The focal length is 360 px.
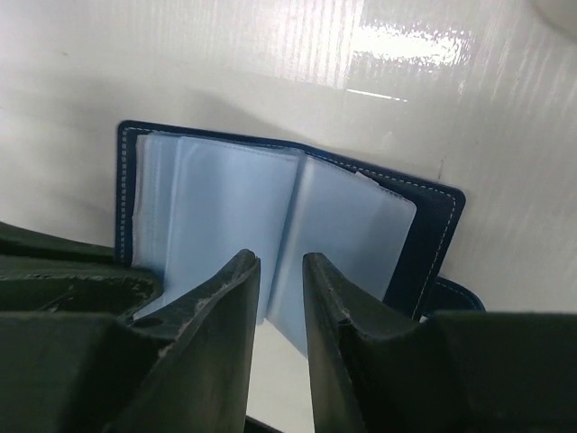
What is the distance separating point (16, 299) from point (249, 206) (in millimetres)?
102

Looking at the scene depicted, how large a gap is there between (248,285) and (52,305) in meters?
0.094

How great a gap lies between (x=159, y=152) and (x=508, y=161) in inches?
5.96

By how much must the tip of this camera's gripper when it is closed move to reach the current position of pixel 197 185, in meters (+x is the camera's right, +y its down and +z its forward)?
(-0.038, -0.033, 0.012)

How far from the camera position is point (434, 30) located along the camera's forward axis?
14.4 cm

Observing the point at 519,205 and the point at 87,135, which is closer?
the point at 519,205

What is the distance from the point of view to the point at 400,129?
15.9 cm

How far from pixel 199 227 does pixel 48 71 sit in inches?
5.47

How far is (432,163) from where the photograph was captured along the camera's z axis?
6.28 inches

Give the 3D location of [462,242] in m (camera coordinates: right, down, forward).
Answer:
(0.083, 0.012, 0.166)

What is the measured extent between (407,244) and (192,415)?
0.121m

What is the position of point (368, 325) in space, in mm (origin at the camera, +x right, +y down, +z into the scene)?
(16, 21, 70)

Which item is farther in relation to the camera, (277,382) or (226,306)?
(277,382)

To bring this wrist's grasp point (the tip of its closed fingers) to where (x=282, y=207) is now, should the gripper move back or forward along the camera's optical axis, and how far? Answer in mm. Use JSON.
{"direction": "forward", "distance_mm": 23}

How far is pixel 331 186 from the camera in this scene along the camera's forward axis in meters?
0.165

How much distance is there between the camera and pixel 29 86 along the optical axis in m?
0.211

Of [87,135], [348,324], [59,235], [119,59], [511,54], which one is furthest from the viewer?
[59,235]

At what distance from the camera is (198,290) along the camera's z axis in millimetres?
95

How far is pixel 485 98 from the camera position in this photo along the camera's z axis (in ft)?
0.478

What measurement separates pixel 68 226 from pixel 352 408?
239mm

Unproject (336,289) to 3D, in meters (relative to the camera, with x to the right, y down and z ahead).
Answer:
(0.013, 0.020, 0.096)

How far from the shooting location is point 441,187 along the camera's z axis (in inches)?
5.95

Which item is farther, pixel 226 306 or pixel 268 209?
pixel 268 209

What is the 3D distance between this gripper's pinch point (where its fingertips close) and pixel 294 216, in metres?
0.034

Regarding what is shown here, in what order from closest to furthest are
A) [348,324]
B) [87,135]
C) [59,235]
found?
1. [348,324]
2. [87,135]
3. [59,235]

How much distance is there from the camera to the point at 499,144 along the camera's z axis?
150mm

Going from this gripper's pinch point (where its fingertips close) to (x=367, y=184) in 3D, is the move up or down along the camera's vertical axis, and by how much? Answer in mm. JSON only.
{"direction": "up", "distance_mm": 33}
